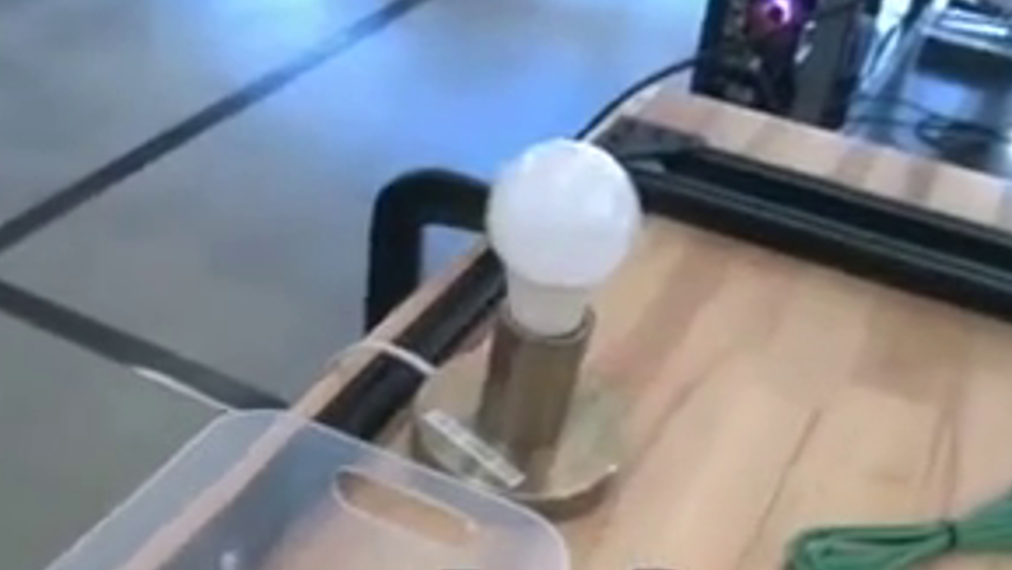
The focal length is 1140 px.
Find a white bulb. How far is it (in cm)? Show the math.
Position in the image: (565, 197)
Edges: (509, 296), (604, 153)
Size in the image = √((604 − 509)² + (296 − 153)²) = 172 px
Real size ≈ 6.6 cm
Depth = focal length × real size / size in the image = 1140 × 6.6 / 172 = 43.7 cm
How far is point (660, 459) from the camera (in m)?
0.53
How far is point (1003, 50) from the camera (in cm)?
267.2
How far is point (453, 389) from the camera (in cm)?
52.3
